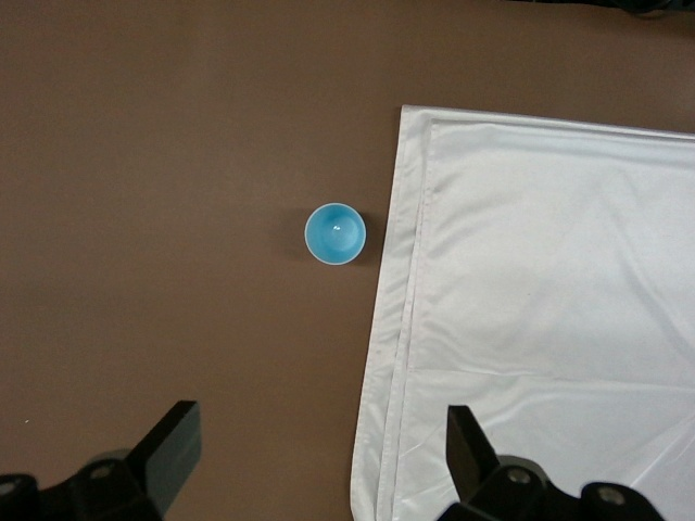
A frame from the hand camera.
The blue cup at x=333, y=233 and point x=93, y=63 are 430 mm apart.
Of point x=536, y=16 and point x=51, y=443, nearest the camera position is point x=536, y=16.
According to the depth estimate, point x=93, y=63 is 609 mm from the camera.
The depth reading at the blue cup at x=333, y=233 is 606 mm.
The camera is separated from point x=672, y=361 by 595 mm.
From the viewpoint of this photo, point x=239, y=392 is 635 mm away.
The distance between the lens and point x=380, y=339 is 616 mm.
